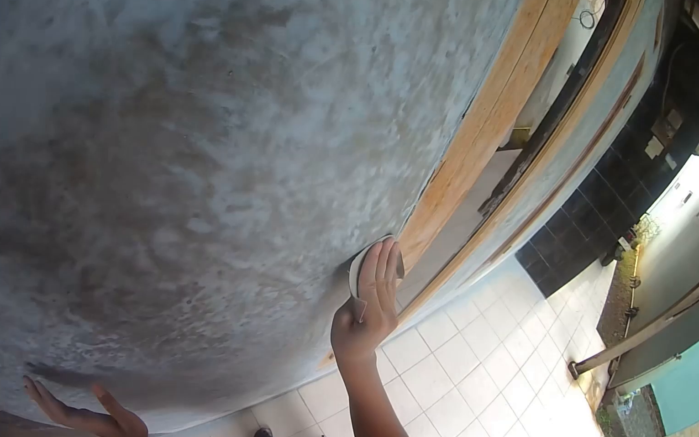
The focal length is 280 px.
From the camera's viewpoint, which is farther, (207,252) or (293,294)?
(293,294)

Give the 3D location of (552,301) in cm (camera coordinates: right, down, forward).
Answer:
(211.4, 82.9, 227.1)

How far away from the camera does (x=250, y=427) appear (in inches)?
45.76

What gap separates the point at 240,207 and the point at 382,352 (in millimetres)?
1769

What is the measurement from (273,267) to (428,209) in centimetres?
19.7

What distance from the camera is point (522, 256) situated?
8.008 ft

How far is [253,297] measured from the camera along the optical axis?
0.28 m

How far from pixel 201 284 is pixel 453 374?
190.7 centimetres

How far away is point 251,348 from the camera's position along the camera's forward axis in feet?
1.33

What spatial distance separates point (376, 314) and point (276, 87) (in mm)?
261

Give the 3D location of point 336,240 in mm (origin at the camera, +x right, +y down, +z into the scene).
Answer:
(-13, 21, 274)

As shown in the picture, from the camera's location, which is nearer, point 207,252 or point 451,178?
point 207,252

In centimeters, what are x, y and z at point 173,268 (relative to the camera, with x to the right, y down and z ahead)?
(-12.9, 3.5, 17.4)

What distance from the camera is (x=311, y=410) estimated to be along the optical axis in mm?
1311

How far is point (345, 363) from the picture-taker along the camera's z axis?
342 millimetres

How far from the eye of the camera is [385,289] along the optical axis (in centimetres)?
33.6

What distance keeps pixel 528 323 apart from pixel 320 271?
255.1 centimetres

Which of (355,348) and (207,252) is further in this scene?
(355,348)

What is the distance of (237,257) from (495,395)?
2.13 metres

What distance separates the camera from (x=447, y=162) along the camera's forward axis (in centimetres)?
27.3

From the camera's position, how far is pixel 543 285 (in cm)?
235.4
